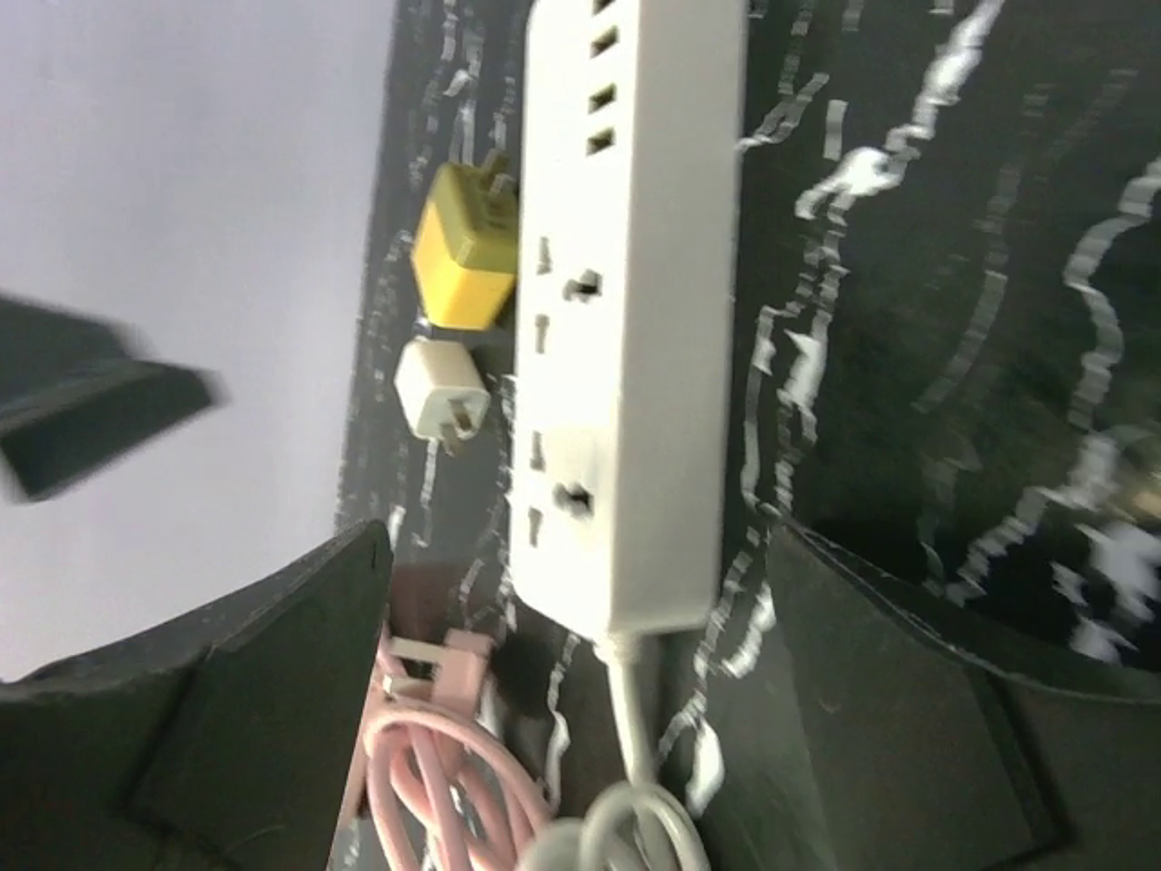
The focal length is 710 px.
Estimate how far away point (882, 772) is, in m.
0.09
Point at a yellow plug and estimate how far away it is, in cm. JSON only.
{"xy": [465, 245], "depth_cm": 23.2}
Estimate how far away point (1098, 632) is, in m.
0.10
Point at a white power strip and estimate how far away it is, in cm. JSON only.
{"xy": [635, 80], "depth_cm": 14.7}
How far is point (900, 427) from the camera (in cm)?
12.9
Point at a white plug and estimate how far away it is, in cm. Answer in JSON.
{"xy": [441, 391], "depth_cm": 26.3}
